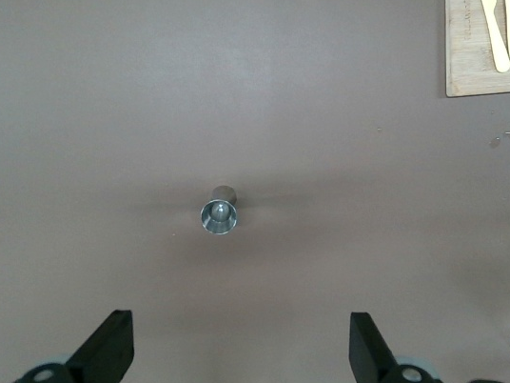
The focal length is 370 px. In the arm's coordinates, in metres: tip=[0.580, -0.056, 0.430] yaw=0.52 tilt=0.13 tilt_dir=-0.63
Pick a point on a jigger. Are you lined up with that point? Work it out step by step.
Jigger: at (219, 214)
Spot straight below the gripper: (245, 161)
Offset right in the picture ~ -0.037 m
Offset up in the picture ~ -0.057 m
Picture right, in the arm's axes = (cos(yaw), sin(yaw)) = (cos(0.52), sin(0.52)) = (0.868, 0.497)
Picture up, in the arm's axes = (-sin(yaw), cos(yaw)) = (-0.497, 0.868)
Move = offset right * picture right + offset up * picture up = -0.037 * (0.868, 0.497) + (-0.057) * (-0.497, 0.868) = (-0.004, -0.068) m
Target = tip + move = (0.580, -0.056) + (-0.004, -0.068) = (0.576, -0.124) m
Length of the move = sqrt((-0.004)**2 + (-0.068)**2) = 0.068 m
Lined up (within 0.02 m)? 0.068 >= 0.02, so no
